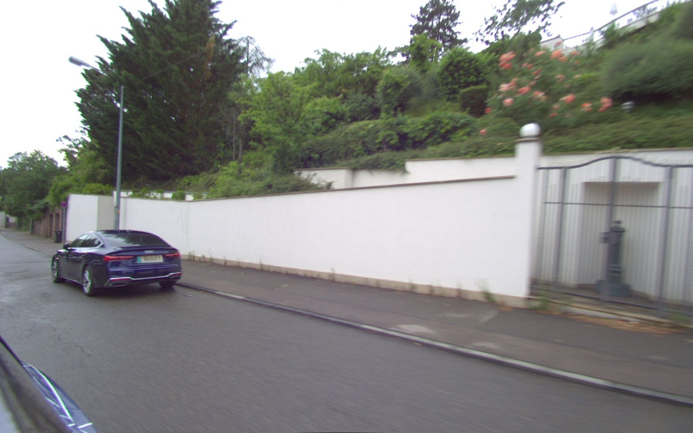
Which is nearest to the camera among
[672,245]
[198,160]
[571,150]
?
[672,245]

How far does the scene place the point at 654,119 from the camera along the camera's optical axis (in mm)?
7045

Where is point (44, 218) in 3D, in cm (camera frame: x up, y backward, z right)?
(-29, -3764, -3101)

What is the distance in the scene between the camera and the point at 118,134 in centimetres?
1970

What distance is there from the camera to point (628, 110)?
861cm

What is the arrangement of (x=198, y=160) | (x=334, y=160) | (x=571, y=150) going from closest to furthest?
1. (x=571, y=150)
2. (x=334, y=160)
3. (x=198, y=160)

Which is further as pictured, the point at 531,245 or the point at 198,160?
the point at 198,160

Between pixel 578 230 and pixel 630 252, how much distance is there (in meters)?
1.12

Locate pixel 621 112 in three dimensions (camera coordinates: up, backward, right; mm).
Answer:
(2397, -8659, 6740)

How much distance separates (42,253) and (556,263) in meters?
23.4

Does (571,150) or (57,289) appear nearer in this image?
(571,150)

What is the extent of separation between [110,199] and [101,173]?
4.82 m

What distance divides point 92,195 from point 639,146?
26463 mm

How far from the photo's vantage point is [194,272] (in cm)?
1051

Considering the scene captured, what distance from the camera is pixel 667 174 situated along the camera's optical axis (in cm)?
637

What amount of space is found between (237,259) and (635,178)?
1056 cm

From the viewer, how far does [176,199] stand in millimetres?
14746

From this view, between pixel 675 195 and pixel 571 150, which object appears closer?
pixel 675 195

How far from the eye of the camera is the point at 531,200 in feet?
20.5

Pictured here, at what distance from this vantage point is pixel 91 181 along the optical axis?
27.4 metres

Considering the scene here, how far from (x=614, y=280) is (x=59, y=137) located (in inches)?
1598

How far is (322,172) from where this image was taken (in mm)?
11268

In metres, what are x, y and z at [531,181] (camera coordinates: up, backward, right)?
(0.57, -6.25, 3.31)
